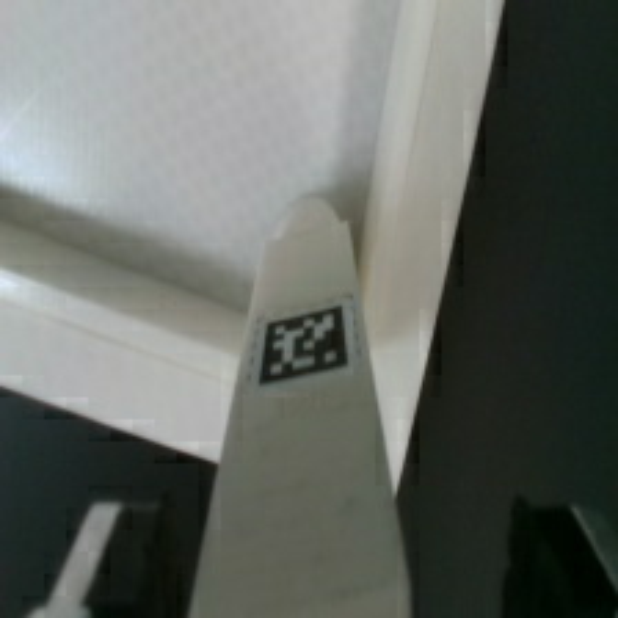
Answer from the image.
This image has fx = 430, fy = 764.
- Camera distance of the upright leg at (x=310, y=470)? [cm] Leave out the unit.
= 7.4
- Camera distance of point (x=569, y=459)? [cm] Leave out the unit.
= 20.9
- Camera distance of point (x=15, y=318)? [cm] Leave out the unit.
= 16.2
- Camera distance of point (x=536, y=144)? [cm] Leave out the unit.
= 17.9
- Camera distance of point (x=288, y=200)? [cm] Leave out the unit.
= 17.9
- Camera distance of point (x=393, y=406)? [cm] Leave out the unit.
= 17.1
